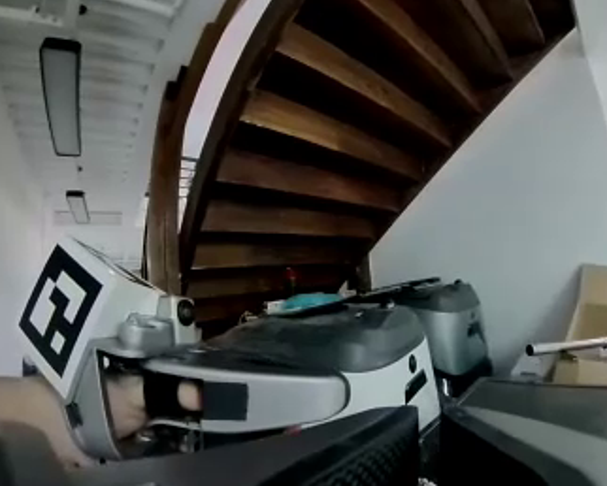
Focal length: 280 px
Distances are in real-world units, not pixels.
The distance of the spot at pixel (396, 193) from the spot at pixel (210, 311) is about 4.8 feet.
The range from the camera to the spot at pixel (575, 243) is 3.3 feet.
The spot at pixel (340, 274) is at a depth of 7.6 feet.
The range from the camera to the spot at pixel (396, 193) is 6.1 feet.
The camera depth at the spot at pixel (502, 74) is 3.9 feet.
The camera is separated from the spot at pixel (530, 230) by 3.9 feet.
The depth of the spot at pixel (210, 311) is 6.5 feet.
